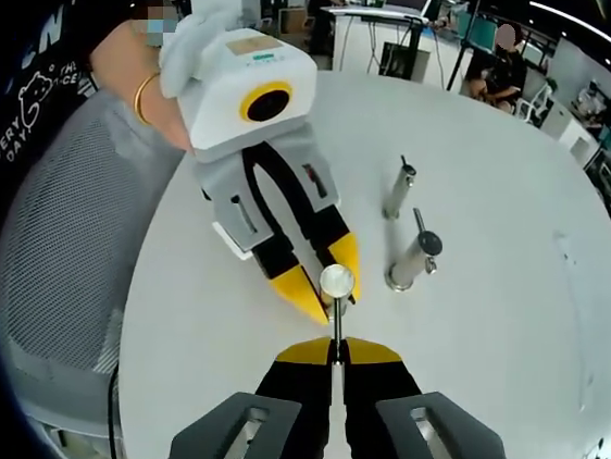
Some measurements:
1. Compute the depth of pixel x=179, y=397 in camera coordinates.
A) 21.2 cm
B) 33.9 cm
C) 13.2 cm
C
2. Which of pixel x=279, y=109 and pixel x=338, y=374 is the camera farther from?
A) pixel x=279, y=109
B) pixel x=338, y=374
B
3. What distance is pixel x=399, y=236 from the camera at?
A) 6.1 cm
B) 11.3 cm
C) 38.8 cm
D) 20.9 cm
D
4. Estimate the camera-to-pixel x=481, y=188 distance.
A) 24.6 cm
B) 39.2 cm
A
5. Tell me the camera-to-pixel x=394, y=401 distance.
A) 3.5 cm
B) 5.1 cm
B
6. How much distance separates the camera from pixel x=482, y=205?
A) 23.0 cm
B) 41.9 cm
A
